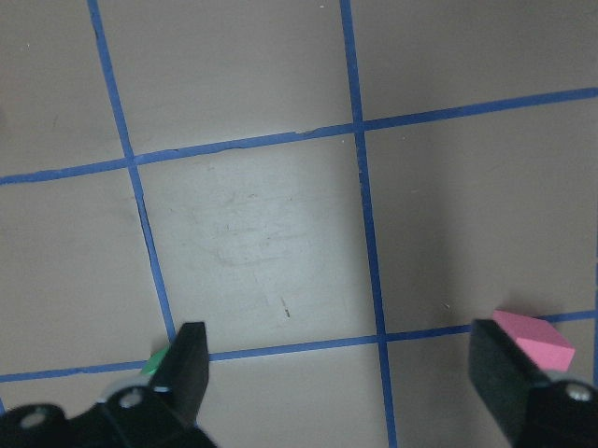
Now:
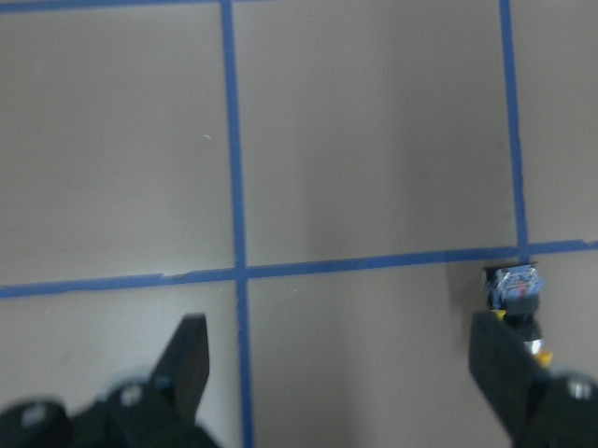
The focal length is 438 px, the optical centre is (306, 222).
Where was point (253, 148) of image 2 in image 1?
[364, 14]
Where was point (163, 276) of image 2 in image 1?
[296, 133]
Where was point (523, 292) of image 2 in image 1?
out of view
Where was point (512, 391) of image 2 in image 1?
on the gripper
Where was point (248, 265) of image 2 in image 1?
[364, 120]
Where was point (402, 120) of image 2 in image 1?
out of view
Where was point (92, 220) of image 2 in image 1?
[235, 91]
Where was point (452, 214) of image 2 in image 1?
[544, 60]
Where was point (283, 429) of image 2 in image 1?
[397, 245]
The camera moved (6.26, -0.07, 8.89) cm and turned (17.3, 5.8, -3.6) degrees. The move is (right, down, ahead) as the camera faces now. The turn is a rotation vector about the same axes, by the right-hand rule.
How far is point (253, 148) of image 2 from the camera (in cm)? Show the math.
In image 1: (364, 14)
Lens distortion: small
Corrected for the turn = (364, 14) rotated by (-17.3, -5.8, 3.6) degrees = (324, 163)
Shift in x = 324 − 253 = 71 px
Pixels from centre = 324 − 306 = 18 px
Depth = (focal length × move right − pixels from centre × move ahead) ÷ shift = (438 × 6.26 − 18 × 8.89) ÷ 71 = (2741.88 − 160.02) ÷ 71 = 2581.86 ÷ 71 = 36.4 cm
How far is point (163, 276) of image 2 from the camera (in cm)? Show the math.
In image 1: (296, 133)
Lens distortion: small
Corrected for the turn = (296, 133) rotated by (-17.3, -5.8, 3.6) degrees = (253, 265)
Shift in x = 253 − 163 = 90 px
Pixels from centre = 253 − 306 = -53 px
Depth = (focal length × move right − pixels from centre × move ahead) ÷ shift = (438 × 6.26 − (-53) × 8.89) ÷ 90 = (2741.88 − (-471.17)) ÷ 90 = 3213.05 ÷ 90 = 35.7 cm
